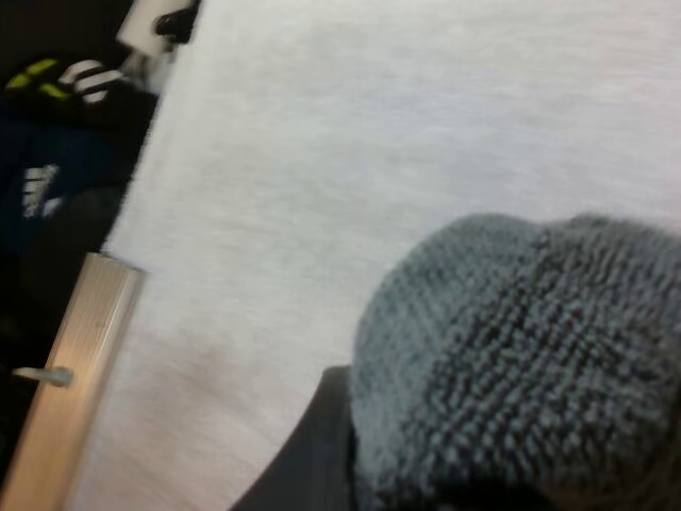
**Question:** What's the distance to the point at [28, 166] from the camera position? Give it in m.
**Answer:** 1.331m.

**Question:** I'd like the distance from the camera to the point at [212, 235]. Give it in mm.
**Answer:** 567mm.

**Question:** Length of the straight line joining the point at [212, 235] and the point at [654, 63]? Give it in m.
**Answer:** 0.363m.

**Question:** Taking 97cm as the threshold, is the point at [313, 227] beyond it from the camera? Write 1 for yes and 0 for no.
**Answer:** 0

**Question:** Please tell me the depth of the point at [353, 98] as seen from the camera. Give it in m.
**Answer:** 0.511m.

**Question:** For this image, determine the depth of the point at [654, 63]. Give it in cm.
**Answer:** 37.9cm.

